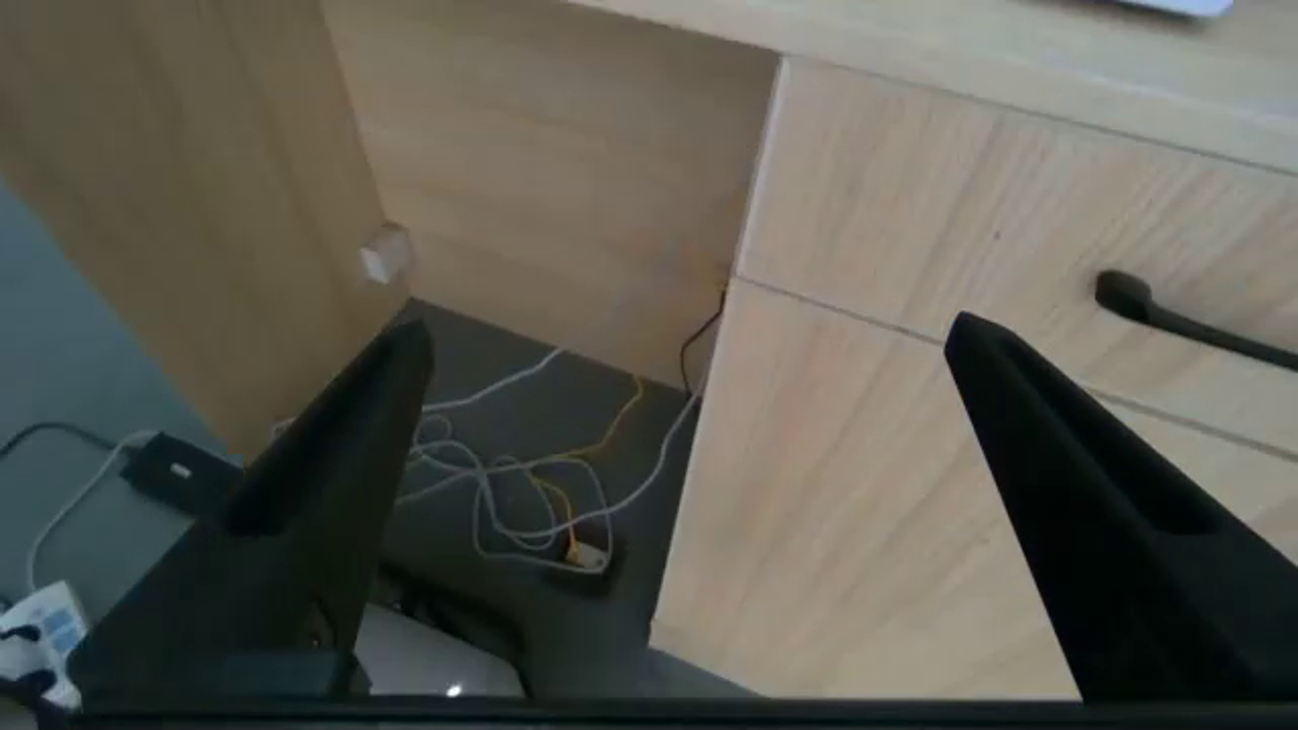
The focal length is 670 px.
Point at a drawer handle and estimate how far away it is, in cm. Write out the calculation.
Location: (1124, 295)
Endpoints: (1096, 280), (1258, 360)
Span in the image = √((1258 - 1096)² + (360 - 280)²) = 181 px
Physical span ≈ 7.6 cm
Depth = focal length · physical span / span in the image = 670 · 7.6 / 181 = 28.1 cm
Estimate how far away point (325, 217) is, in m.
1.135
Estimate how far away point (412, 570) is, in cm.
113.4
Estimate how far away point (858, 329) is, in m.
0.372
